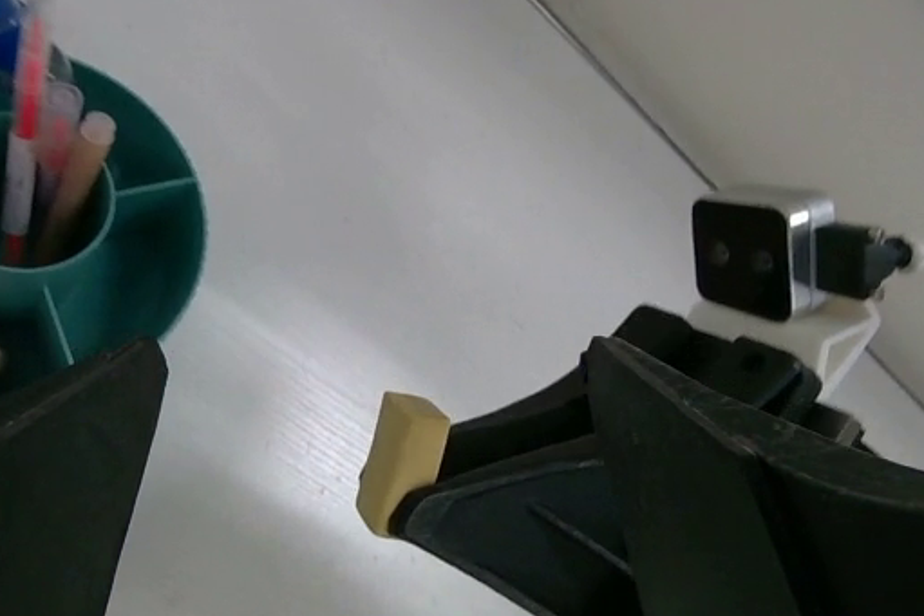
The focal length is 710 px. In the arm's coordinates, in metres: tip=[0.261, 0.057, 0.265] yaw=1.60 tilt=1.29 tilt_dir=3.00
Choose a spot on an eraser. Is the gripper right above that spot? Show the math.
Eraser: pixel (409, 439)
Spot straight below the gripper: (130, 460)
Error right in the picture ≈ 0.022 m
Error up in the picture ≈ -0.015 m (measured parallel to the ground, though from here the point appears above the landing spot)
Picture right, in the arm's axes = (cos(yaw), sin(yaw)) = (cos(1.60), sin(1.60)) = (-0.029, 1.000)
Picture up, in the arm's axes = (-sin(yaw), cos(yaw)) = (-1.000, -0.029)
Move = error right · picture right + error up · picture up = 0.022 · (-0.029, 1.000) + (-0.015) · (-1.000, -0.029) = (0.014, 0.022) m
Goal = tip + move = (0.261, 0.057) + (0.014, 0.022) = (0.275, 0.079) m
Distance to move = √(0.014² + 0.022²) = 0.026 m
Lined up (within 0.02 m)? 0.026 ≥ 0.02, so no
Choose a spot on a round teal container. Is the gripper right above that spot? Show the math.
Round teal container: pixel (125, 280)
Spot straight below the gripper: (130, 460)
Error right in the picture ≈ -0.019 m
Error up in the picture ≈ 0.082 m
Picture right, in the arm's axes = (cos(yaw), sin(yaw)) = (cos(1.60), sin(1.60)) = (-0.029, 1.000)
Picture up, in the arm's axes = (-sin(yaw), cos(yaw)) = (-1.000, -0.029)
Move = error right · picture right + error up · picture up = -0.019 · (-0.029, 1.000) + 0.082 · (-1.000, -0.029) = (-0.081, -0.021) m
Goal = tip + move = (0.261, 0.057) + (-0.081, -0.021) = (0.180, 0.036) m
Distance to move = √((-0.081)² + (-0.021)²) = 0.084 m
Lined up (within 0.02 m)? 0.084 ≥ 0.02, so no
